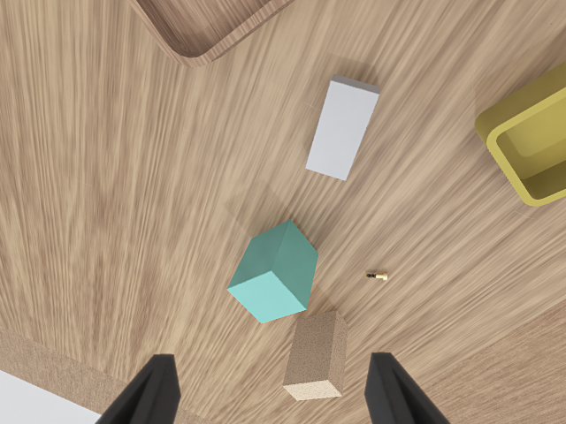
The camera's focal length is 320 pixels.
- how should the end effector move to reach the block at (341, 126), relative to itself
Roughly is fine. Reply in plain English.
- 6 centimetres to the right, 4 centimetres up and 20 centimetres forward from the fingertips.
- does the bolt at (378, 276) fall within 20 centimetres of gripper tips
Return a boolean.
- false
- From the wrist cam's point of view, where is pixel (504, 18) relative to the gripper's aim, horizontally and vertically? Roughly is fine. Reply in plain English.
- Shift 16 centimetres to the right and 11 centimetres up.
- Must the end effector translate rightward to align with the box at (317, 357)? Return a boolean.
- true
- Figure out whether pixel (287, 332) lies left or right of the hand. Reply in plain English.
- Hmm, right.
- For this image, determine the depth of the box at (317, 357). Roughly is fine. Reply in plain English.
- It's roughly 38 centimetres from the lens.
- Teleop check — nudging the hand 30 centimetres forward, would it still be short of the block at (275, 273)? Return a boolean.
- false
- Checking alignment with pixel (443, 347): does the arm go left or right? Reply in plain English.
- Right, judging by the image.
